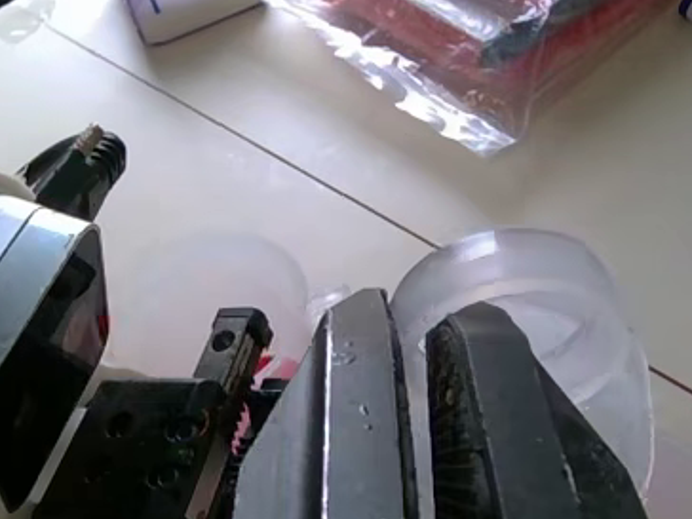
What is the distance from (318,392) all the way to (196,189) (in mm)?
368

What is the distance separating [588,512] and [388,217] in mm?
329

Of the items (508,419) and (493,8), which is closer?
(508,419)

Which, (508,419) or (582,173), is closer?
(508,419)

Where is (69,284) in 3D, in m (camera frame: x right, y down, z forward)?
(-0.043, 0.004, 0.117)

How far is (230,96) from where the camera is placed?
483 mm

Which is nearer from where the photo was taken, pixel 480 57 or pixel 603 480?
pixel 603 480

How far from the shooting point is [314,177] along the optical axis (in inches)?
16.46

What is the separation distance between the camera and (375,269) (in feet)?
1.201

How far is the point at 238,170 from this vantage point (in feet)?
1.420

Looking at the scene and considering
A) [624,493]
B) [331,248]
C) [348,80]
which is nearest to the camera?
[624,493]

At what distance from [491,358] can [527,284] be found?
52 millimetres

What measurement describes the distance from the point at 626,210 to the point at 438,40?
0.146 meters

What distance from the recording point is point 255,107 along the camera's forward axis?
469 millimetres

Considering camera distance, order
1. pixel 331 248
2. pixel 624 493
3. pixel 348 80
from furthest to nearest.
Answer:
pixel 348 80, pixel 331 248, pixel 624 493

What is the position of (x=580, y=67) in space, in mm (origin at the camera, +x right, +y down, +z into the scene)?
(131, -107, 429)

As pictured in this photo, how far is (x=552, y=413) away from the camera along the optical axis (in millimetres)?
71

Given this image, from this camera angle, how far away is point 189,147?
45.6 centimetres

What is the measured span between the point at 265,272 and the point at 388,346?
0.300 m

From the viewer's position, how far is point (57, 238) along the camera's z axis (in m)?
0.116

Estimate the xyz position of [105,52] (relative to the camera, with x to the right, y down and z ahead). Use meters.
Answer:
(-0.174, -0.149, 0.546)

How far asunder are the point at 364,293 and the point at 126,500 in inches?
2.96

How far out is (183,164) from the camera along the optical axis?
0.446m
